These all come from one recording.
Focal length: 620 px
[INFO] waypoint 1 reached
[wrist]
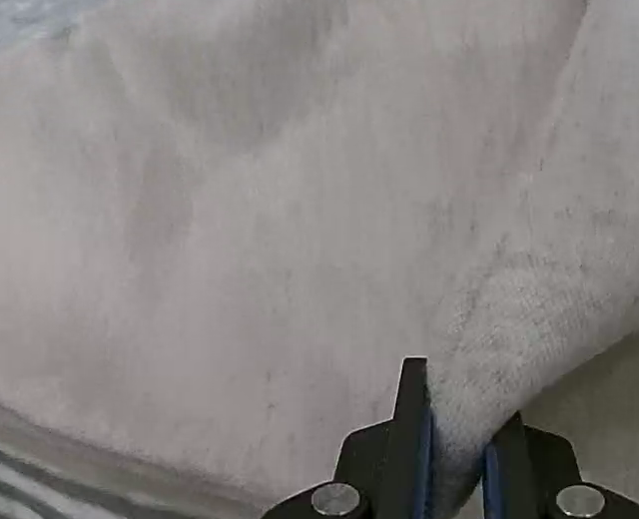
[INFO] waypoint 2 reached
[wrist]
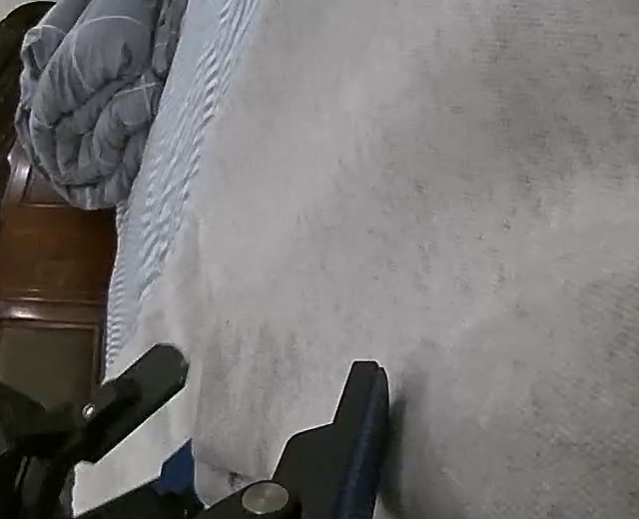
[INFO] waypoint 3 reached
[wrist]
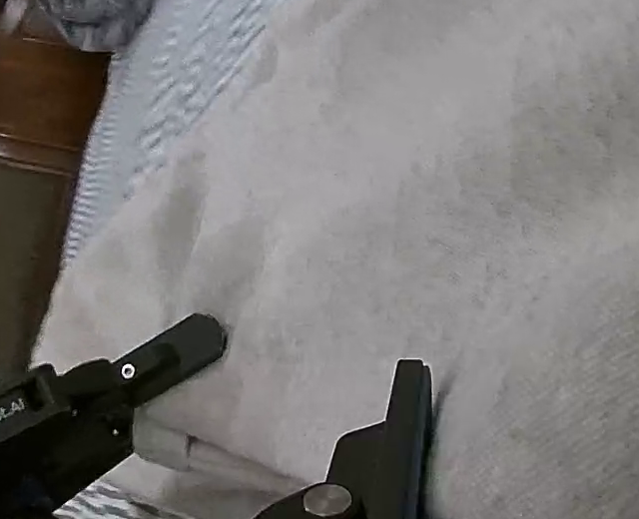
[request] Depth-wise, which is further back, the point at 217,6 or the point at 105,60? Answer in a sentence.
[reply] It's the point at 105,60.
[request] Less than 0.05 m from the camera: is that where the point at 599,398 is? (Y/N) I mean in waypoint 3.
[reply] N
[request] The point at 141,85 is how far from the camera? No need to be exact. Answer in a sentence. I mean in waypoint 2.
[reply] I'd say 1.14 m.
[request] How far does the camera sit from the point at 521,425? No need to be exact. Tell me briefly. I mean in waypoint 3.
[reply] Depth: 0.08 m.
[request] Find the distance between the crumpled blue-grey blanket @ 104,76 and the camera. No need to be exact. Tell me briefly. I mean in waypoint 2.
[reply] Estimated at 1.11 m.
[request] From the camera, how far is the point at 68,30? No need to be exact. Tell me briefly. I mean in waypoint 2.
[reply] Around 1.12 m.
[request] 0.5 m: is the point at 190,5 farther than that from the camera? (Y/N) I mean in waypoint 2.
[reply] Y
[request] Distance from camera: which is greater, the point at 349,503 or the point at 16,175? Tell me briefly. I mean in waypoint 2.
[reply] The point at 16,175, I'd say.
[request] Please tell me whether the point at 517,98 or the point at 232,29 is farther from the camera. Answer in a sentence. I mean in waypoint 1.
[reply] I'd go with the point at 232,29.
